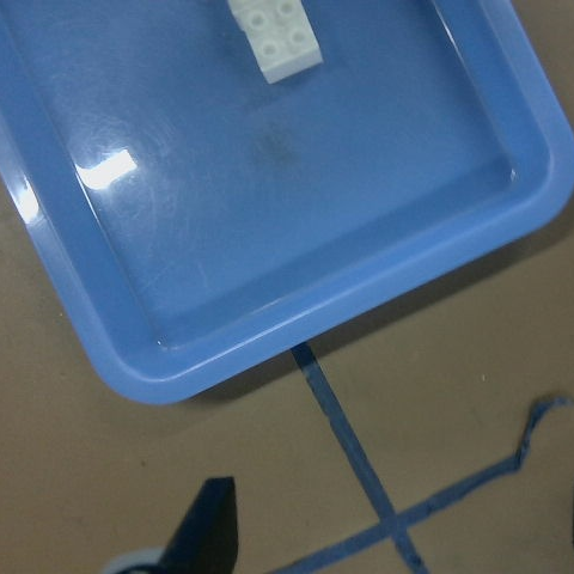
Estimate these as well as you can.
### Along the approach vector, what's the offset from the TCP to the white block in cm? Just the number.
14.0

### If the end effector should aim straight at the white block, what in-plane move is needed in cm? Just the number. Use signs: + is left and up.
(5.4, 17.3)

